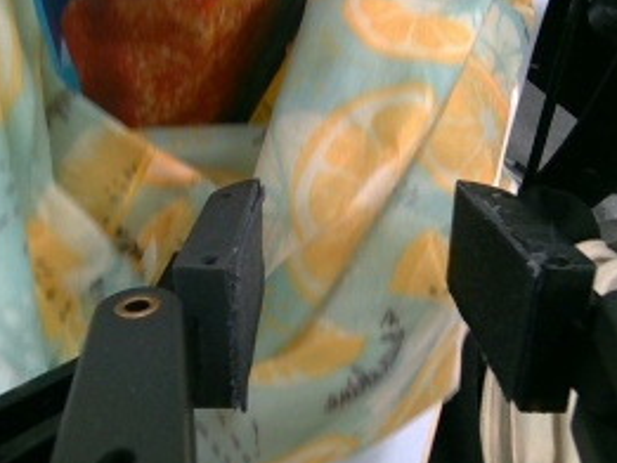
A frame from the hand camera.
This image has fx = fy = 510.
Could you work out the distance between the surface at [237, 38] and the surface at [57, 388]?
Just about 11.0 centimetres.
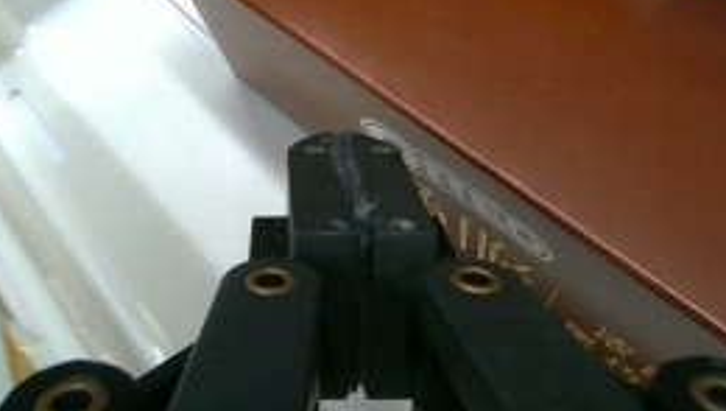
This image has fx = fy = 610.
Could you work out the distance between the surface at [576, 188] and the surface at [685, 345]?
Just about 2.6 centimetres.
